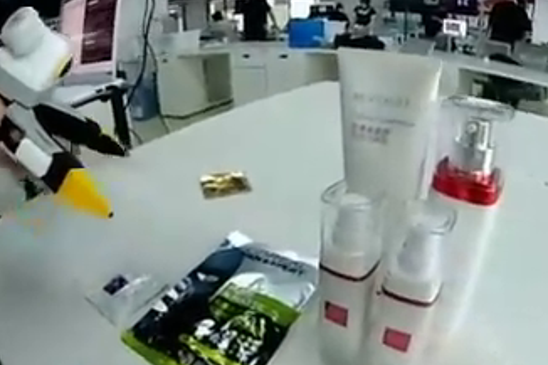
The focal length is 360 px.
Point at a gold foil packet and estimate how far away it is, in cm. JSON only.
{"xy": [221, 184], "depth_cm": 47.4}
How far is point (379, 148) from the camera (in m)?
0.193
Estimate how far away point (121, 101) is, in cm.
77.7
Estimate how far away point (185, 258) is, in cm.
33.3
